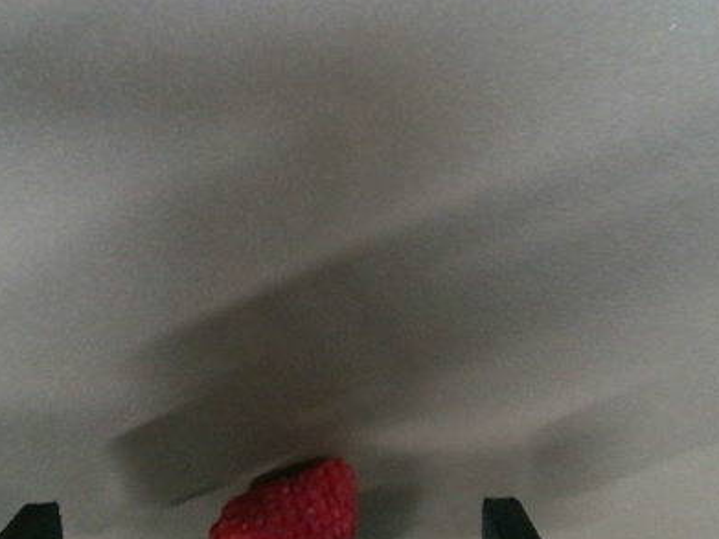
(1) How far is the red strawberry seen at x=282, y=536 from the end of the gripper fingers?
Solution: Around 1.8 cm to the red strawberry seen at x=282, y=536.
